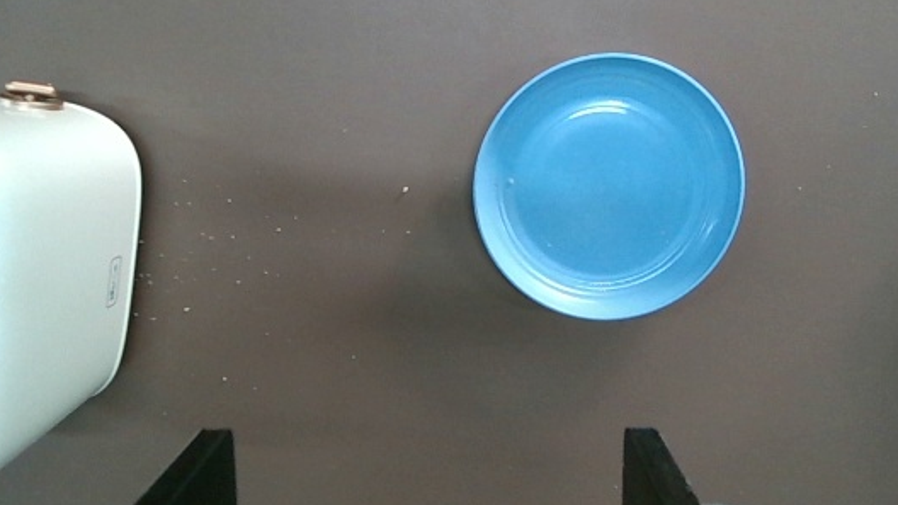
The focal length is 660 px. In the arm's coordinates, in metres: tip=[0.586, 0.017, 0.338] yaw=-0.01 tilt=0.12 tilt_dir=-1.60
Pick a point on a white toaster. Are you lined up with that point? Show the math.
White toaster: at (17, 286)
Spot straight below the gripper: (460, 182)
Error right in the picture ≈ -0.244 m
Error up in the picture ≈ -0.024 m
Picture right, in the arm's axes = (cos(yaw), sin(yaw)) = (cos(-0.01), sin(-0.01)) = (1.000, -0.010)
Picture up, in the arm's axes = (-sin(yaw), cos(yaw)) = (0.010, 1.000)
Move = error right * picture right + error up * picture up = -0.244 * (1.000, -0.010) + (-0.024) * (0.010, 1.000) = (-0.244, -0.022) m
Goal = tip + move = (0.586, 0.017) + (-0.244, -0.022) = (0.342, -0.005) m
Distance to move = sqrt((-0.244)^2 + (-0.022)^2) = 0.245 m
Lined up (within 0.02 m)? 0.245 >= 0.02, so no
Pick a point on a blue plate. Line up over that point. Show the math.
Blue plate: at (609, 187)
Spot straight below the gripper: (460, 182)
Error right in the picture ≈ 0.112 m
Error up in the picture ≈ -0.006 m
Picture right, in the arm's axes = (cos(yaw), sin(yaw)) = (cos(-0.01), sin(-0.01)) = (1.000, -0.010)
Picture up, in the arm's axes = (-sin(yaw), cos(yaw)) = (0.010, 1.000)
Move = error right * picture right + error up * picture up = 0.112 * (1.000, -0.010) + (-0.006) * (0.010, 1.000) = (0.112, -0.007) m
Goal = tip + move = (0.586, 0.017) + (0.112, -0.007) = (0.698, 0.010) m
Distance to move = sqrt(0.112^2 + (-0.007)^2) = 0.112 m
Lined up already (within 0.02 m)? 0.112 >= 0.02, so no
